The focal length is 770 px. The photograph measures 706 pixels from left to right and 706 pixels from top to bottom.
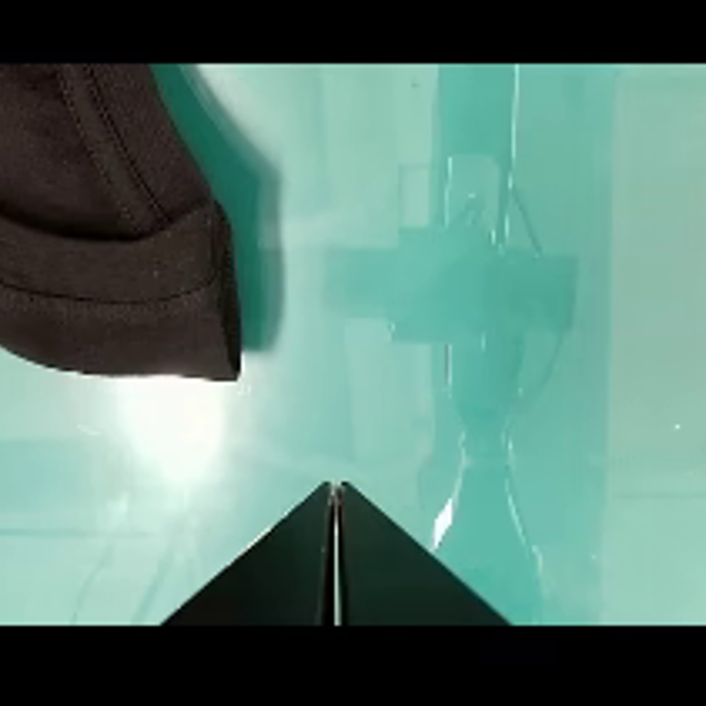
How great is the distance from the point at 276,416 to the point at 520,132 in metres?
0.12

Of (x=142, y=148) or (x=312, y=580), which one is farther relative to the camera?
(x=142, y=148)

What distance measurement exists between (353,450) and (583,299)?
0.09m

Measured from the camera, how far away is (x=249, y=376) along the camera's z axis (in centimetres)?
26.2

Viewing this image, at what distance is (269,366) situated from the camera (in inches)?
10.26

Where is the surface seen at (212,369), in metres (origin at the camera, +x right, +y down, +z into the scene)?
(-0.045, 0.005, 0.243)

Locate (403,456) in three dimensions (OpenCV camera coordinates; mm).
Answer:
(17, 36, 266)

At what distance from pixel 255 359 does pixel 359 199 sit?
64mm

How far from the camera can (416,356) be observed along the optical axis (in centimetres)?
25.6

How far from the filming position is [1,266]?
228 mm

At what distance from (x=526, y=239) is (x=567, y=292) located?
0.070ft

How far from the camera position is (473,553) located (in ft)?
0.90

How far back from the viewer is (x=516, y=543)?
0.27 meters

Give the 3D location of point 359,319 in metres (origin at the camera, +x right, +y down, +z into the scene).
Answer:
(0.002, -0.011, 0.254)

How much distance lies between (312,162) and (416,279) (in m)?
0.05

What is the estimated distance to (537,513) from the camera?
0.27m

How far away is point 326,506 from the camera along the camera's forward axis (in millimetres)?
150

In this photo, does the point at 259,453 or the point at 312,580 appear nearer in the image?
the point at 312,580

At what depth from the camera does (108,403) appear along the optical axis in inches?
10.59

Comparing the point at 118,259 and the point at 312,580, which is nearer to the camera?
the point at 312,580

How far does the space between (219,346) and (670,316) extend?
0.14 m
